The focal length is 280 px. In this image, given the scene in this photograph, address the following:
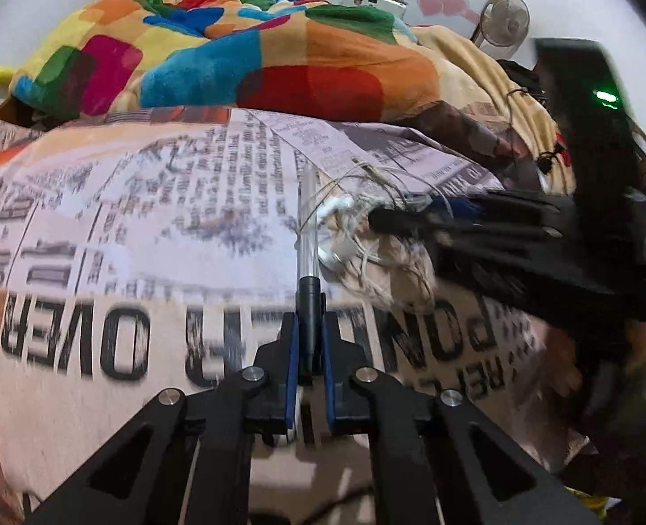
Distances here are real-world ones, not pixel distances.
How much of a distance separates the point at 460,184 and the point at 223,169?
0.212 m

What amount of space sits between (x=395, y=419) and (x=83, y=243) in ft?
0.592

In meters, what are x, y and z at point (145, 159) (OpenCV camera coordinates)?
(-0.130, -0.075, 0.159)

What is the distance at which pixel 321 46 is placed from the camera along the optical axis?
0.249m

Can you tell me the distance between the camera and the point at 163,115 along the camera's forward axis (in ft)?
0.619

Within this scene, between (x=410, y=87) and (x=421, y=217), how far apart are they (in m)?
0.255

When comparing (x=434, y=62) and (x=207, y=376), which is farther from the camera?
(x=434, y=62)

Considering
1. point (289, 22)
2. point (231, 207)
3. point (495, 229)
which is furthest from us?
point (289, 22)

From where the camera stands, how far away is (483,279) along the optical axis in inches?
3.26

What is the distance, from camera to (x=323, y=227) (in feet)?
0.533

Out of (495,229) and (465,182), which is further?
(465,182)

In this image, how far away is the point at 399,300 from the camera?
15.2 centimetres

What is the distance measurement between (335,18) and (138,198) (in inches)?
13.26

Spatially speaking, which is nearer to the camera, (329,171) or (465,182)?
(329,171)

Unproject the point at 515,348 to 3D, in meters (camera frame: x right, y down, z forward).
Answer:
(0.141, 0.063, 0.157)

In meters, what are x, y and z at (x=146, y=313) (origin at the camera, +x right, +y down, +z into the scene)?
(-0.086, 0.026, 0.112)

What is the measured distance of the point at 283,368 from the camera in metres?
0.083

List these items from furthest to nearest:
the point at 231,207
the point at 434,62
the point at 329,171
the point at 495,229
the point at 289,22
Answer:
1. the point at 434,62
2. the point at 289,22
3. the point at 329,171
4. the point at 231,207
5. the point at 495,229

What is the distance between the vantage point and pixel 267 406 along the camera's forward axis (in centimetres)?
6.9

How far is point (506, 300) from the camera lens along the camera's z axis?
0.258 feet

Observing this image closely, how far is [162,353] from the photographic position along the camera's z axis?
0.106 meters

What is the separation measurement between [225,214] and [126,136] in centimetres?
13.4

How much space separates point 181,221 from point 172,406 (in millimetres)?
111
